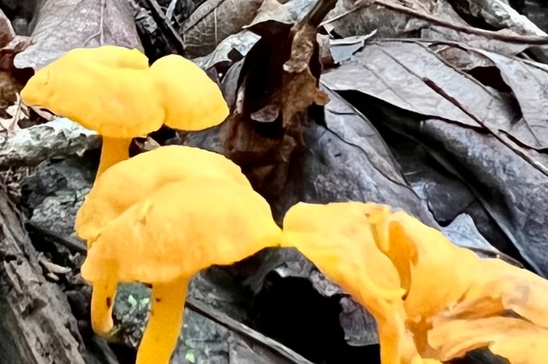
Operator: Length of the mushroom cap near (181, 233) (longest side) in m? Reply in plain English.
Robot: Tip to tip, the mushroom cap near (181, 233) measures about 0.023 m.
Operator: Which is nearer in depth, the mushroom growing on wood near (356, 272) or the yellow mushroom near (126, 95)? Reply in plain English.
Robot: From the camera's viewpoint, the closer of the mushroom growing on wood near (356, 272) and the yellow mushroom near (126, 95) is the mushroom growing on wood.
